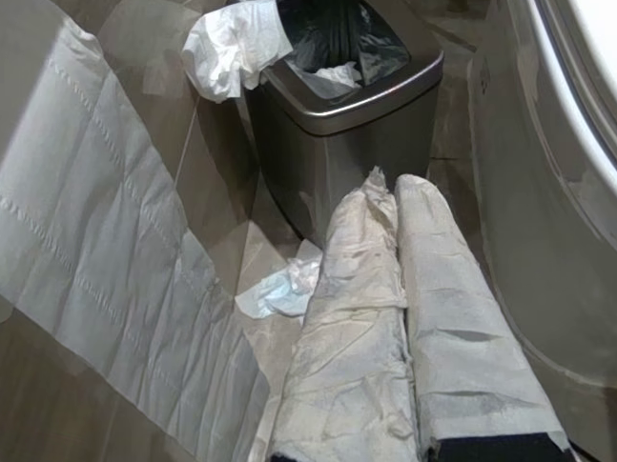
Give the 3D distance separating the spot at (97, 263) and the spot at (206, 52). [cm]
41.6 cm
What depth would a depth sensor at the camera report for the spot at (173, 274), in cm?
32.3 cm
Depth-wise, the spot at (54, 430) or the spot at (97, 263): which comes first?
the spot at (97, 263)
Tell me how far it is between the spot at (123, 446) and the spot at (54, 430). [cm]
11.8 cm
